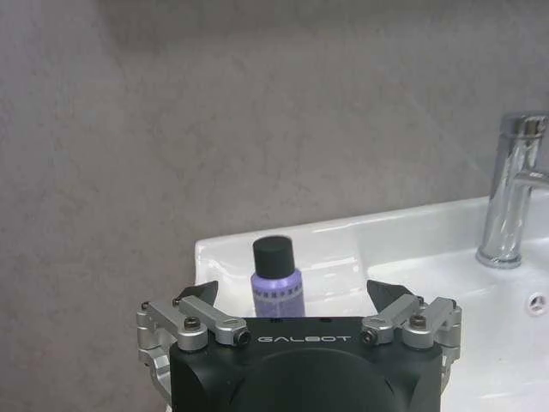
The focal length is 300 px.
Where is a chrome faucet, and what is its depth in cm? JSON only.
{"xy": [511, 192], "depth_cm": 35.3}
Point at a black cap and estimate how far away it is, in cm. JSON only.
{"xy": [276, 272], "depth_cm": 24.9}
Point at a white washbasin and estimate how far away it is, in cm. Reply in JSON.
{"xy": [360, 241], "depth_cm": 38.9}
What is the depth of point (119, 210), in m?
0.355
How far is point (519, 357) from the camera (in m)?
0.355
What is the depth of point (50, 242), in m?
0.356
